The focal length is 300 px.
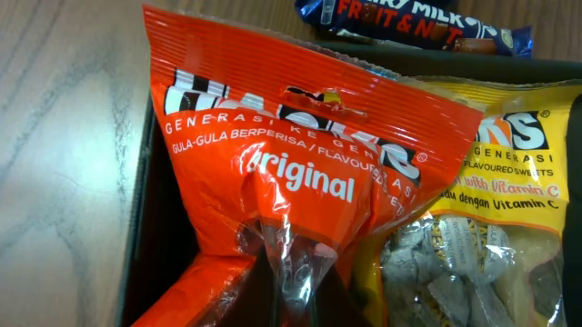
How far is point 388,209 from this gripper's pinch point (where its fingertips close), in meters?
0.040

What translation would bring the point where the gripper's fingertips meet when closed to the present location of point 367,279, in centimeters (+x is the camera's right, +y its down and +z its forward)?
(3.1, 1.0, 1.7)

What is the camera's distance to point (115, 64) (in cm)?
18.2

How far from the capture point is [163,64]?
96 mm

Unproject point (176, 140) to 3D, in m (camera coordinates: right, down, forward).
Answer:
(-0.034, -0.007, 0.091)

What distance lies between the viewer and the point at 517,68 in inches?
4.68

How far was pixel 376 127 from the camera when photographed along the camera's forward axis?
108mm

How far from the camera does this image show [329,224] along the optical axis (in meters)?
0.083

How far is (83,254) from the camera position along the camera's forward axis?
16.1 centimetres

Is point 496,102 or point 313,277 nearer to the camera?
point 313,277

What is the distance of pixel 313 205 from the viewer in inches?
3.26

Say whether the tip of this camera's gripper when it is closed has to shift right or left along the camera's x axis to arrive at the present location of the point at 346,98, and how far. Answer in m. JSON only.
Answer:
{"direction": "right", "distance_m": 0.020}

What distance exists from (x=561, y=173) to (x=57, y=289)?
250 mm

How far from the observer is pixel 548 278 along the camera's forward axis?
0.112 metres

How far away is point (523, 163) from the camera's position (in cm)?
12.7

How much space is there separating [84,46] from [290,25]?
131 millimetres

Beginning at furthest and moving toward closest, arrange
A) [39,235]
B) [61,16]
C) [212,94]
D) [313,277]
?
[61,16] > [39,235] > [212,94] > [313,277]

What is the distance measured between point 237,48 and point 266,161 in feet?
0.128

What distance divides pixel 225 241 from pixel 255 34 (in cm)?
6.6

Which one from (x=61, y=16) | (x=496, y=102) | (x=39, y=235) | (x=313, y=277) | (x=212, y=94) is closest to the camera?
(x=313, y=277)

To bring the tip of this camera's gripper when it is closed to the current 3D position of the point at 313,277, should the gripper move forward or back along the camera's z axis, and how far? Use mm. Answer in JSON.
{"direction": "back", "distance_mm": 24}

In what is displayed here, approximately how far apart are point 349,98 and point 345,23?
0.319 ft

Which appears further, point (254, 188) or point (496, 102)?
point (496, 102)

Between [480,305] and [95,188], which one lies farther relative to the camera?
[95,188]

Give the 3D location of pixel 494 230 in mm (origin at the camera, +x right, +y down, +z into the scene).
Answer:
(82, 27, 117)

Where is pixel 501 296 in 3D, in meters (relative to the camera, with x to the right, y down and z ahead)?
(0.082, 0.052, 0.112)

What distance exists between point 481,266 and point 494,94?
7.3cm
